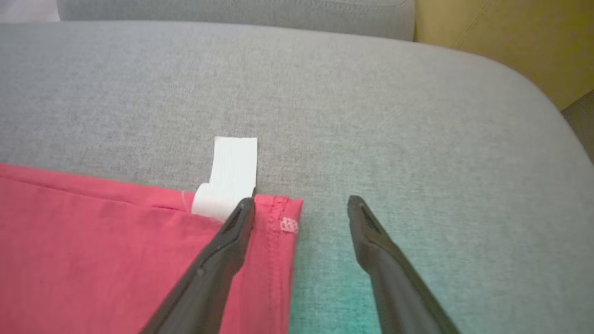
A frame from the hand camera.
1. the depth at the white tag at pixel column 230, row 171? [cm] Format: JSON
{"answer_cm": 13.4}
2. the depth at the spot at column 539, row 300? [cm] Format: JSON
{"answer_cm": 12.3}
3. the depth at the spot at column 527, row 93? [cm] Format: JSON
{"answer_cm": 21.9}
